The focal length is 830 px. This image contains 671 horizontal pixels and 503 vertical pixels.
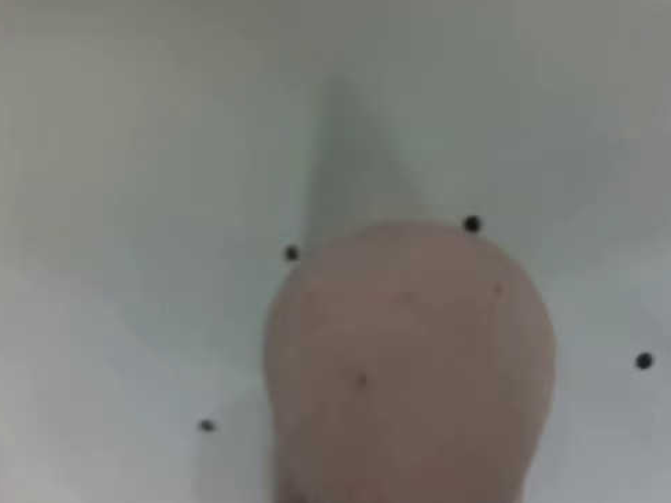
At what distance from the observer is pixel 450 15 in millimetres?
132

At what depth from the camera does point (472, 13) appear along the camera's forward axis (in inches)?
5.20

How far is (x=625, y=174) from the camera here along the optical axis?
133 millimetres

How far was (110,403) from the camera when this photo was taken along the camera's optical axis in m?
0.149

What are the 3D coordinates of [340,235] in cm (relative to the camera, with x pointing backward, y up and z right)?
(-13.9, 0.3, 0.1)

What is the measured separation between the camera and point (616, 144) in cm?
13.3

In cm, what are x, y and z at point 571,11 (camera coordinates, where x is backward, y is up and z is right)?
(-13.0, 3.7, 3.7)

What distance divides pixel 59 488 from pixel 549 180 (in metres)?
0.102

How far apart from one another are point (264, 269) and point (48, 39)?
2.00 inches

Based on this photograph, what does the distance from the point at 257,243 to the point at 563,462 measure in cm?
6.4

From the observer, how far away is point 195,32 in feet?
0.451

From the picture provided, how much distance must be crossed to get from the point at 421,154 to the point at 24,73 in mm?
67

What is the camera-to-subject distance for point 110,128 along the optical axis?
14.2 centimetres

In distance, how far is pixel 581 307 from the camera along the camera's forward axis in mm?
137

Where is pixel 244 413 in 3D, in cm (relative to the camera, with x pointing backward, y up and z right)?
(-14.5, -2.8, -1.6)

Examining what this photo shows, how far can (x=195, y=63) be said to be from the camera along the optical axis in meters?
0.138

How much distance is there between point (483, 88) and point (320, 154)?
0.028 metres

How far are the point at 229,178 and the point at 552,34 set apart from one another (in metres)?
0.056
